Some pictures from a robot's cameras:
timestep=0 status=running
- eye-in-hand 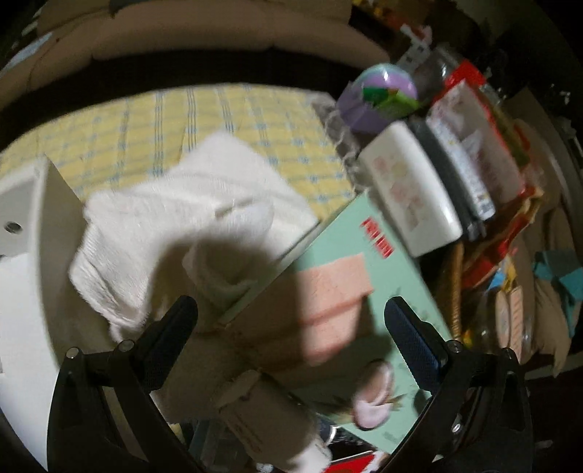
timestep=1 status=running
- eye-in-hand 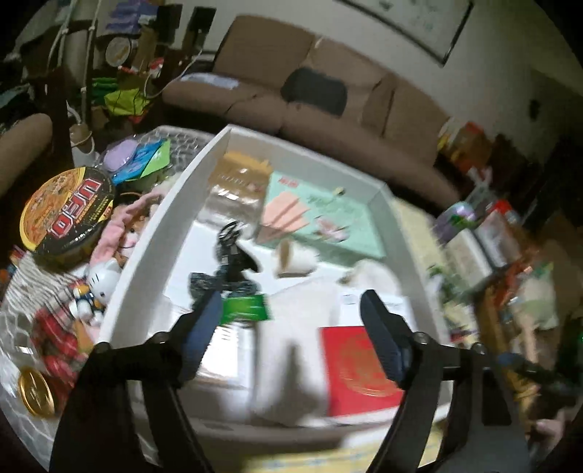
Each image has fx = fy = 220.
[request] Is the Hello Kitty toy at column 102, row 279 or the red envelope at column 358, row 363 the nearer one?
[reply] Hello Kitty toy
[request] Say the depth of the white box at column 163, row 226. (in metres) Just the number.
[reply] 0.168
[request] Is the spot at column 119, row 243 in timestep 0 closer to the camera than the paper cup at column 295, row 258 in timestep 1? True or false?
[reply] True.
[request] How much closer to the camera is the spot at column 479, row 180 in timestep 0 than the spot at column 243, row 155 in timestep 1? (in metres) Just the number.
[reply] 0.157
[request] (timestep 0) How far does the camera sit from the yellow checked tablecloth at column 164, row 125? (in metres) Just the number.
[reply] 0.217
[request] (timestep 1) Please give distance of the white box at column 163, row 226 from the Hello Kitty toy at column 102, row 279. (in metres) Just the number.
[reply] 0.075
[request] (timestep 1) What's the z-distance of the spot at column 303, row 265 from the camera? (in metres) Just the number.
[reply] 0.287
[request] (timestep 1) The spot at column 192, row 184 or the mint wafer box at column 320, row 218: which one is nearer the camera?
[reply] spot at column 192, row 184
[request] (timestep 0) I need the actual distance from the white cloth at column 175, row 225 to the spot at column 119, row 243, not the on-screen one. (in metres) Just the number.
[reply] 0.042
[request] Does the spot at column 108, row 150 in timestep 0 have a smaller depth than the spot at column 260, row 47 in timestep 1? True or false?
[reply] True.
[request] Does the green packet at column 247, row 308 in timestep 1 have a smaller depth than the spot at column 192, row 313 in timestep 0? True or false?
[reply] False.
